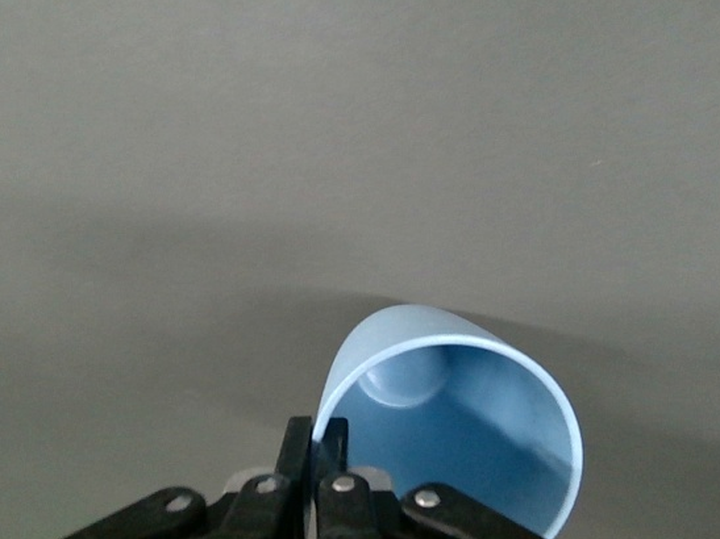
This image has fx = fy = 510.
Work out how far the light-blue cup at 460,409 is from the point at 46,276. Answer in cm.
Approximately 24 cm.
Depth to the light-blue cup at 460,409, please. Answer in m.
Approximately 0.23 m.
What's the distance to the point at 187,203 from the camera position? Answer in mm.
Approximately 264 mm.
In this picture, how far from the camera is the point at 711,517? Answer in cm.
Approximately 24 cm.
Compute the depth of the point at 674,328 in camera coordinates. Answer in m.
Approximately 0.23 m.
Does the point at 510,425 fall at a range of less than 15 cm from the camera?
No.
